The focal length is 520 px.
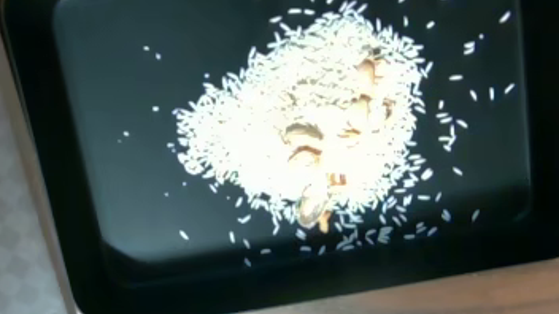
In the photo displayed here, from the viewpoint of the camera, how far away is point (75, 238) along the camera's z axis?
0.882ft

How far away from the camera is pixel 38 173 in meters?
0.253

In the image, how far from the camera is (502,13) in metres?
0.296

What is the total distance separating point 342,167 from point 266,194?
0.045m

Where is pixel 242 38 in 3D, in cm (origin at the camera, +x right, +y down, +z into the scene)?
(-2.1, -6.3, 28.2)

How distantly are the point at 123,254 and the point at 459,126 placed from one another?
20.6 centimetres

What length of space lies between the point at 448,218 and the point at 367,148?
6.6 cm

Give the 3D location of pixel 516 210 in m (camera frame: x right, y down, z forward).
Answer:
(0.138, 0.032, 0.313)

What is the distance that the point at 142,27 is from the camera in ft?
0.905

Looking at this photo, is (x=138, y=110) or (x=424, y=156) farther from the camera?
(x=424, y=156)

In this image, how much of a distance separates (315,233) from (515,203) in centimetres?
11.9

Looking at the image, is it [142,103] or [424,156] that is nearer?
[142,103]

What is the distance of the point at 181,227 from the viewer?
0.960 feet

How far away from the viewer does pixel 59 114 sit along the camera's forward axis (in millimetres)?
269

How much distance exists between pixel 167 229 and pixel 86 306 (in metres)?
0.062

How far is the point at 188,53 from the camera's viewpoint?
280 millimetres

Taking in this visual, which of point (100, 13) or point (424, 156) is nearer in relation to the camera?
point (100, 13)

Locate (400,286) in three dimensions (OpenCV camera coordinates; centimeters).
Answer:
(7.3, 7.9, 31.5)

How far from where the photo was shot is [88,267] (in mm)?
275

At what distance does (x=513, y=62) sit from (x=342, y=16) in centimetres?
10.0

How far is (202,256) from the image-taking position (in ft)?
0.972
